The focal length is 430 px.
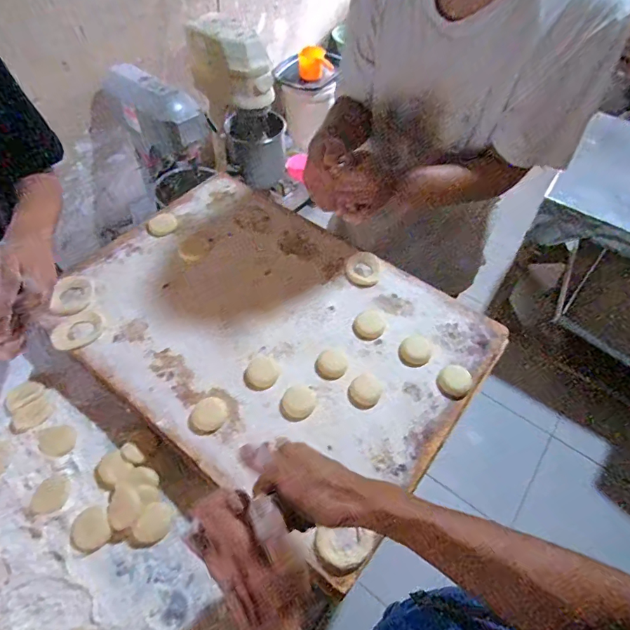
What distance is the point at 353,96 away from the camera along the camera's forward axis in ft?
2.808

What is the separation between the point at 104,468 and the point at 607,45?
939mm

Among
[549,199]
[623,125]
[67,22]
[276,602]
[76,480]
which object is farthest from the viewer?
[67,22]

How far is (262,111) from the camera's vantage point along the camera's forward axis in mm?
1820

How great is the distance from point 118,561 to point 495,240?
4.389 ft

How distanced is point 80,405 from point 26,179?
346mm

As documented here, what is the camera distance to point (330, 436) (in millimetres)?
530

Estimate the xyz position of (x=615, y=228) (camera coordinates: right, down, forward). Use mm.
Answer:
(787, -227, 1132)

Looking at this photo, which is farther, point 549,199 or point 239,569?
point 549,199

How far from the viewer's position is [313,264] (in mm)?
710

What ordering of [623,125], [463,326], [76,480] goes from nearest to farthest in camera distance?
[76,480]
[463,326]
[623,125]

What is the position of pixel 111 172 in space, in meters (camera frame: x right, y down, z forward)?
(-0.877, -0.616, 1.867)

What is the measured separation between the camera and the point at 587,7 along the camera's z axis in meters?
0.638

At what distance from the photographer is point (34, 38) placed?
1665 mm

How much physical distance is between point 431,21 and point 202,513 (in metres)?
0.785

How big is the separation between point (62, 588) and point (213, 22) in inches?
74.86

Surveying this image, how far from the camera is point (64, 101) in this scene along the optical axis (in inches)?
71.64

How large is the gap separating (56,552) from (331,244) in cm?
56.3

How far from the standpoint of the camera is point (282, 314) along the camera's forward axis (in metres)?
0.644

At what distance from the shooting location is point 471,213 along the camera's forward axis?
2.827ft

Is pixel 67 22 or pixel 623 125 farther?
pixel 67 22

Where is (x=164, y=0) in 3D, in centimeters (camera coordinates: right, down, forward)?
(-64.7, -135.2, 185.8)

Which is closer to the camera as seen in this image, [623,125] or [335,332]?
[335,332]
